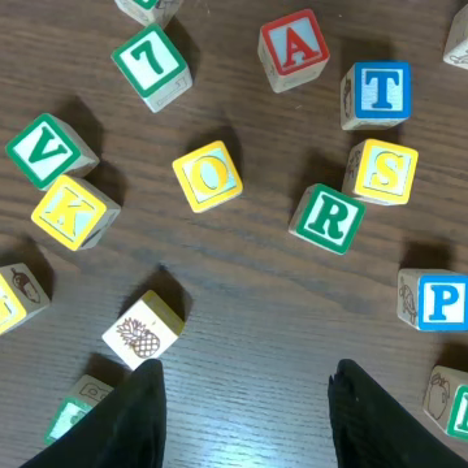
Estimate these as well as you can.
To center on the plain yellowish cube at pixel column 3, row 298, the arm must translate left.
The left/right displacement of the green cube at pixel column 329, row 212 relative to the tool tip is 4.6 centimeters right.
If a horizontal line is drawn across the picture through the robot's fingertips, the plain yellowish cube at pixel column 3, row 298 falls above it.
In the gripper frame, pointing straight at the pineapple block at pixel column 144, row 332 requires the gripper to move down.
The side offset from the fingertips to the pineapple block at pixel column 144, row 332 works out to 5.2 centimeters left.
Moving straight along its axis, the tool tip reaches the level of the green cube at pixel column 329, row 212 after 13.6 centimeters.
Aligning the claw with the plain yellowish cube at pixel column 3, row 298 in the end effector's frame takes 12.7 centimeters left and 5.6 centimeters down.
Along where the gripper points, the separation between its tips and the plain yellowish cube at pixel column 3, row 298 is 11.3 centimeters.
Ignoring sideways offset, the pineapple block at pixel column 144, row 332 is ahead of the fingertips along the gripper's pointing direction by 10.8 centimeters.
